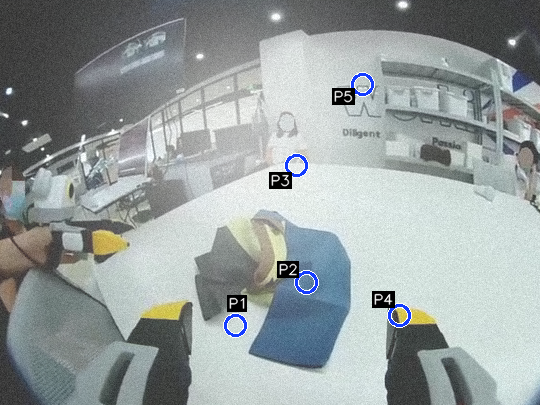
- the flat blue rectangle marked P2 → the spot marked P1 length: 4 inches.
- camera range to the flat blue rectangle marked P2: 9 inches.
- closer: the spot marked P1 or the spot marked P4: The spot marked P4.
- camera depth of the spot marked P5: 81 inches.
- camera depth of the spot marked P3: 46 inches.
